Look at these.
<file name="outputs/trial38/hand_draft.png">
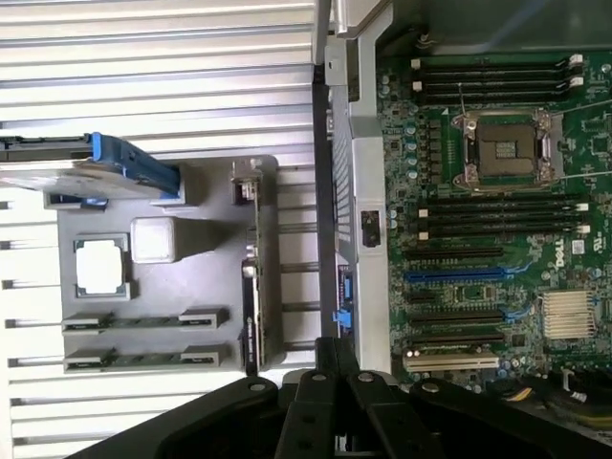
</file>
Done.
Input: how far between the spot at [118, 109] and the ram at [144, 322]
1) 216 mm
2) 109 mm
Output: 1
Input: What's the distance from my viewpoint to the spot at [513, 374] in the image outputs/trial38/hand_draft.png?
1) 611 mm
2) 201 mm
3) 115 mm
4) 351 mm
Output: 4
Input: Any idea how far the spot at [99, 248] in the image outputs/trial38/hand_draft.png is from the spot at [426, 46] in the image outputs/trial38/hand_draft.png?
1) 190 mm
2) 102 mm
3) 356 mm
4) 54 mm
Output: 3
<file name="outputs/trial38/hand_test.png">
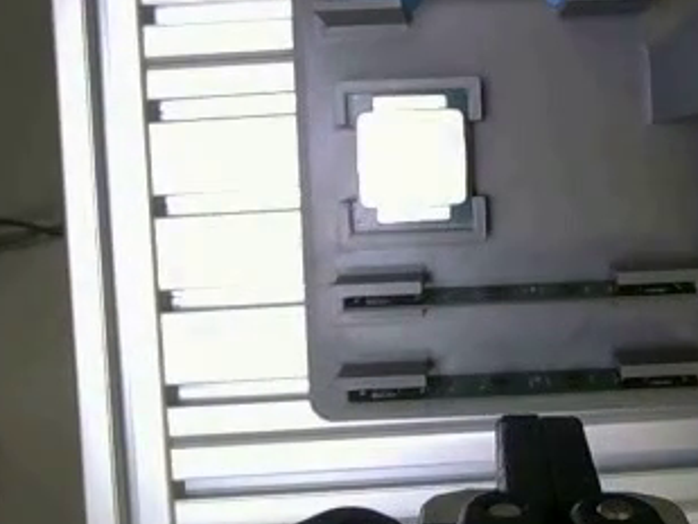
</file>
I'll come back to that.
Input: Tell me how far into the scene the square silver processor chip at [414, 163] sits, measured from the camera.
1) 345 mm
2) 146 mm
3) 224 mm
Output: 1
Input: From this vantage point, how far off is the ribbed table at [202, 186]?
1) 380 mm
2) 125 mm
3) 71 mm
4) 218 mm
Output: 1
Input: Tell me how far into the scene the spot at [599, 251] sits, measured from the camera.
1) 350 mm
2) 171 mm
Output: 1
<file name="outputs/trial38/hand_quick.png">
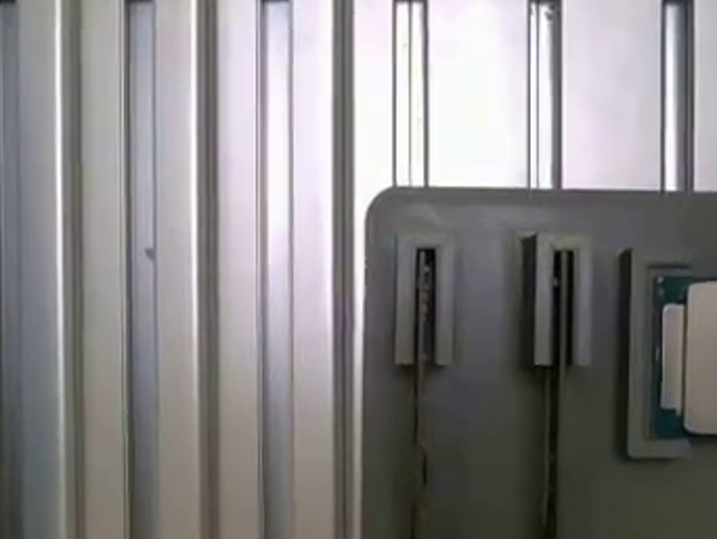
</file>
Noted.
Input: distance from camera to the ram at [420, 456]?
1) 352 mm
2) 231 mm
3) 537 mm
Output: 2
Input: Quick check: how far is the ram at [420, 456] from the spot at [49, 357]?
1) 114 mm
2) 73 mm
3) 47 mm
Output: 1
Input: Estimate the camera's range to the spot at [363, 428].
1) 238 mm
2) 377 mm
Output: 1
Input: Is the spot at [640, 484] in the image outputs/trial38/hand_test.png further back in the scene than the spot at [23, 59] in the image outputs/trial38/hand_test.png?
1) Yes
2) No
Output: 2
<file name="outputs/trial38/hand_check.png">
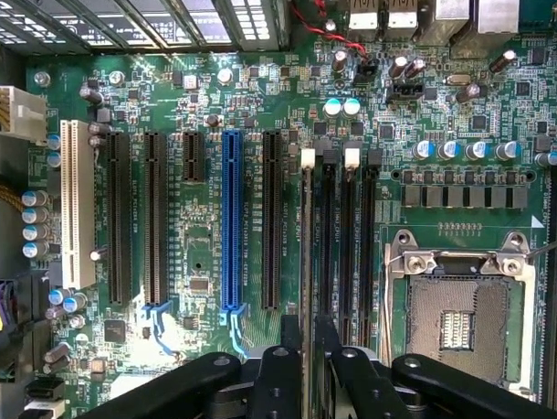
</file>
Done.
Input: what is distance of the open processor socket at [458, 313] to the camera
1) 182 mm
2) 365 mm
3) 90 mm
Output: 1
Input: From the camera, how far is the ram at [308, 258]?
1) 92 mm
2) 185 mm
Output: 2
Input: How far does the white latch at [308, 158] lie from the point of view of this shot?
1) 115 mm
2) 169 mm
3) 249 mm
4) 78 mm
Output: 2
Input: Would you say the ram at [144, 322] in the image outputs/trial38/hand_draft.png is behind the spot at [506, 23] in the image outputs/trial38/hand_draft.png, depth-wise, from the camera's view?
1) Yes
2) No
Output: 1
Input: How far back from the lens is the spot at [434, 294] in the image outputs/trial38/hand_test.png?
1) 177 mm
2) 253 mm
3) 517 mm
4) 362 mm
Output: 4
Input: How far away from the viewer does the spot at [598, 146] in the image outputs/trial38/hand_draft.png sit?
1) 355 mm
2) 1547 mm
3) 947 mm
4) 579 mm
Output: 1
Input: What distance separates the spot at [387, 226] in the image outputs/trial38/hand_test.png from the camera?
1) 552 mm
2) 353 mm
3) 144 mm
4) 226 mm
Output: 2
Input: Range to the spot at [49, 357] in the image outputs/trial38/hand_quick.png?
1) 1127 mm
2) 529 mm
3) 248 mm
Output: 3
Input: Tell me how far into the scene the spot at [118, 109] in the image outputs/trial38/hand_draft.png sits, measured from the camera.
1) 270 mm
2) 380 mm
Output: 2
